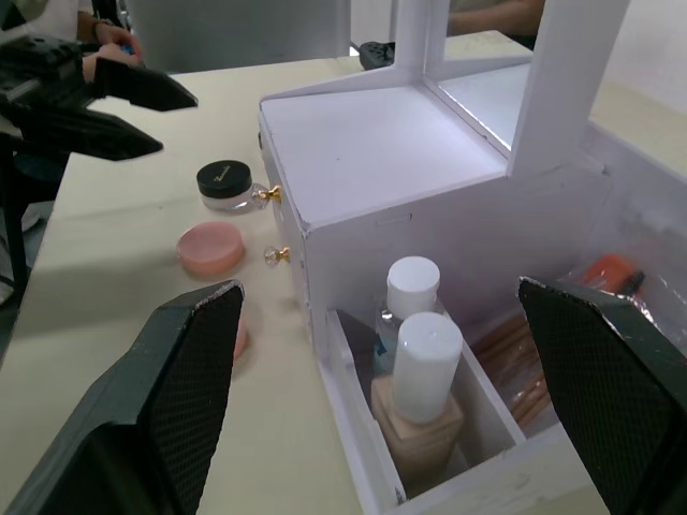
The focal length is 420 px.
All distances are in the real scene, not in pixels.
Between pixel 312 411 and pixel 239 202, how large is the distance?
227 millimetres

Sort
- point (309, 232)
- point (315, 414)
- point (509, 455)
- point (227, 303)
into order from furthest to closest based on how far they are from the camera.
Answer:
point (315, 414), point (309, 232), point (509, 455), point (227, 303)

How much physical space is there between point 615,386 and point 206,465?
0.070 m

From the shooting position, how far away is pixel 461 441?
207 mm

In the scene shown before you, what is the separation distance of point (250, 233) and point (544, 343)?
0.317m

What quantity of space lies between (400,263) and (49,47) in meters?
0.264

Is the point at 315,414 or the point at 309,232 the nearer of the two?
the point at 309,232

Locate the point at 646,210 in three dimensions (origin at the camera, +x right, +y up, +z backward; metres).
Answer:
(0.156, 0.023, -0.219)

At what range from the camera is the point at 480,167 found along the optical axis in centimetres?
23.1

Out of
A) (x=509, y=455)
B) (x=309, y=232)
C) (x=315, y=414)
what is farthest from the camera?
(x=315, y=414)

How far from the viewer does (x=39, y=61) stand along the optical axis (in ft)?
0.832

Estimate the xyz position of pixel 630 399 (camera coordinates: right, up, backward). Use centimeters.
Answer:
(4.3, -2.2, -6.4)

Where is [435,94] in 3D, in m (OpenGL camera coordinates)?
(0.064, 0.116, -0.307)

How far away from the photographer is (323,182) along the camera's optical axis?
0.228m

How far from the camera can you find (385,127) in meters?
0.275

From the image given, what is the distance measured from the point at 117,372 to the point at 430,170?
0.200 m

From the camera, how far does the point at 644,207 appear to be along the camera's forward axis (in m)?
0.220

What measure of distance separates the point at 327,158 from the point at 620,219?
0.169 m

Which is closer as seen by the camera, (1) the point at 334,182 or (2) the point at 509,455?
(2) the point at 509,455

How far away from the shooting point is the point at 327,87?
0.316 m

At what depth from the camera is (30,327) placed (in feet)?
1.002

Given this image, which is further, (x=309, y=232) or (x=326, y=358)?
(x=326, y=358)

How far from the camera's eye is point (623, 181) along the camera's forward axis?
9.04 inches
